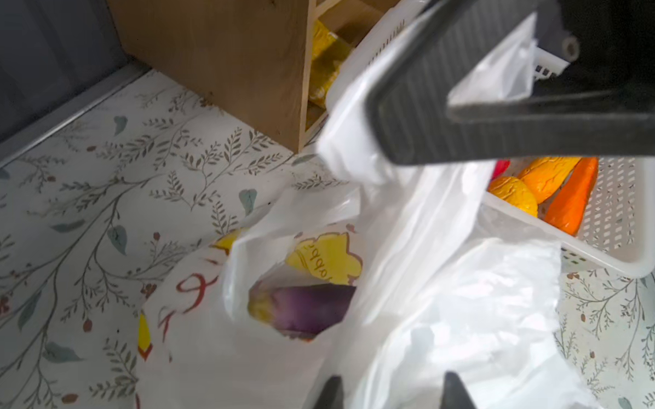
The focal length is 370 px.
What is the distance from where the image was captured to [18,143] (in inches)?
17.21

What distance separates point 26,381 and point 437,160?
37.8 cm

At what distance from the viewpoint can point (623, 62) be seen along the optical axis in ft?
0.244

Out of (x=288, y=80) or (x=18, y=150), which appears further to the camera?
(x=18, y=150)

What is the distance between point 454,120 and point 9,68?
0.500m

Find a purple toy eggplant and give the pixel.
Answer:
[308, 310]

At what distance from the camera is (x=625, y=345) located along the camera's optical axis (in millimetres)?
365

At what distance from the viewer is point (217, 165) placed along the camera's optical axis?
43.9cm

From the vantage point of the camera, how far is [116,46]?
50.2 cm

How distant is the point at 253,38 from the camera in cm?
36.5

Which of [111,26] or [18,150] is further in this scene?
[111,26]

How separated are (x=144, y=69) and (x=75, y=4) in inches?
3.60

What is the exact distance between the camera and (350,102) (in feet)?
0.223

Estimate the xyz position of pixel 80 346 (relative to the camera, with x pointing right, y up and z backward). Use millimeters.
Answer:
(-193, -105, -343)

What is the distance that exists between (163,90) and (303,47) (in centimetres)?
22.8

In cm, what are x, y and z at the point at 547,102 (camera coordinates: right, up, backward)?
(4.6, 2.0, -6.9)

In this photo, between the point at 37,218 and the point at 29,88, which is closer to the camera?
the point at 37,218

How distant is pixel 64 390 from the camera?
327mm
